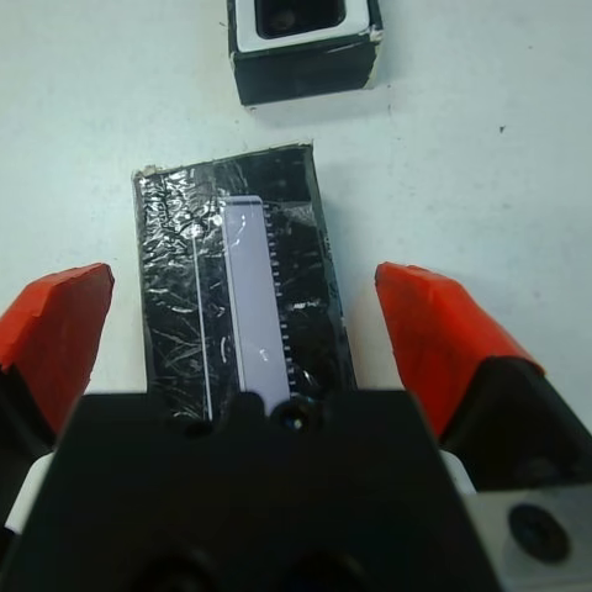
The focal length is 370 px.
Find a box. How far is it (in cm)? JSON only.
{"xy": [242, 315], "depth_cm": 10.3}
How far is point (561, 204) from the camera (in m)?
0.12
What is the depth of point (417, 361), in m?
0.10
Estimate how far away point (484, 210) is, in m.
0.12
